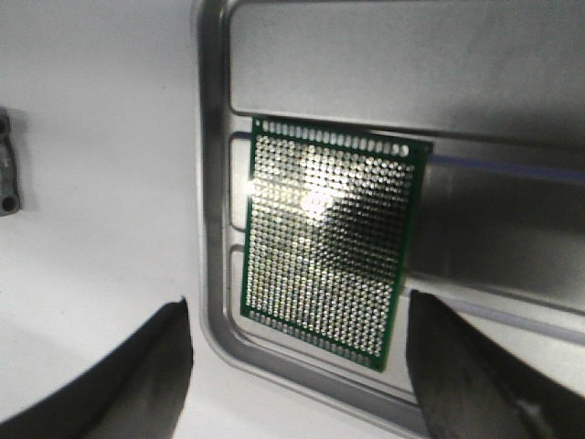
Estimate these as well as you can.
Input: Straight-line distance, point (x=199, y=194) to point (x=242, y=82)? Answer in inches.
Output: 1.8
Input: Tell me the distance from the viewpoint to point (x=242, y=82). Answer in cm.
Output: 15.6
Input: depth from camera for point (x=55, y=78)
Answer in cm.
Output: 20.6
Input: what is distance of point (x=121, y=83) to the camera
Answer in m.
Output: 0.187
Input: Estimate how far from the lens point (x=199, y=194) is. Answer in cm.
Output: 17.1
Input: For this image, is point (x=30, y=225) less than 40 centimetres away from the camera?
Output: Yes
